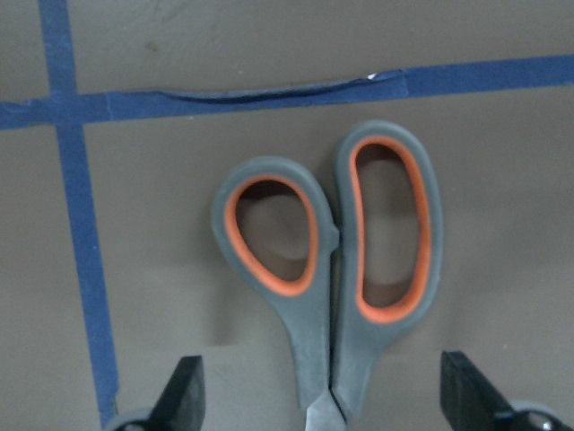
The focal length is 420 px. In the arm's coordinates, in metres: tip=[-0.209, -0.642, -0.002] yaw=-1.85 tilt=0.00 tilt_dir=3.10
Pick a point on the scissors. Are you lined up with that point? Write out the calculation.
Scissors: at (318, 332)
Going straight down, the gripper lands at: (319, 366)
Error right in the picture ≈ -0.001 m
Error up in the picture ≈ 0.018 m
Picture right, in the arm's axes = (cos(yaw), sin(yaw)) = (cos(-1.85), sin(-1.85)) = (-0.276, -0.961)
Picture up, in the arm's axes = (-sin(yaw), cos(yaw)) = (0.961, -0.276)
Move = error right * picture right + error up * picture up = -0.001 * (-0.276, -0.961) + 0.018 * (0.961, -0.276) = (0.018, -0.004) m
Goal = tip + move = (-0.209, -0.642) + (0.018, -0.004) = (-0.191, -0.646) m
Distance to move = sqrt(0.018^2 + (-0.004)^2) = 0.018 m
Lined up (within 0.02 m)? 0.018 < 0.02, so yes
